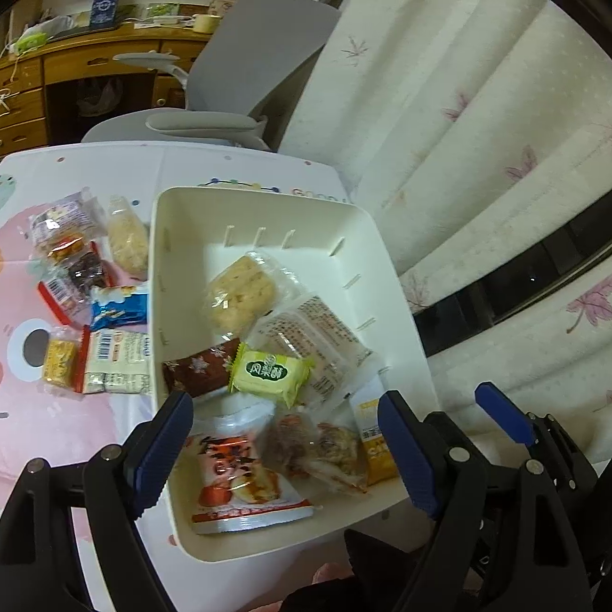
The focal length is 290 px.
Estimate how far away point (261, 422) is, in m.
0.236
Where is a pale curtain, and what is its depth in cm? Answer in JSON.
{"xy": [495, 164], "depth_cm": 21.8}
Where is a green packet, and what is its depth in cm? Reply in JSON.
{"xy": [272, 372], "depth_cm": 25.2}
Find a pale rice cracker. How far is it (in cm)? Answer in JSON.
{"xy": [239, 293], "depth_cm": 29.1}
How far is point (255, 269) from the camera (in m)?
0.308
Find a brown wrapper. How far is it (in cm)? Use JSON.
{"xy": [198, 372], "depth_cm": 24.8}
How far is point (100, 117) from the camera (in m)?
1.011
